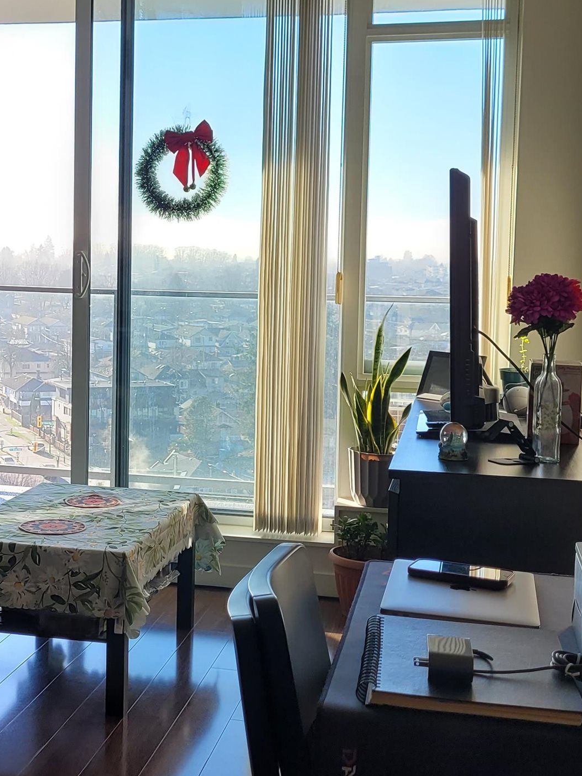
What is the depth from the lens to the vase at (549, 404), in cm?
321.6
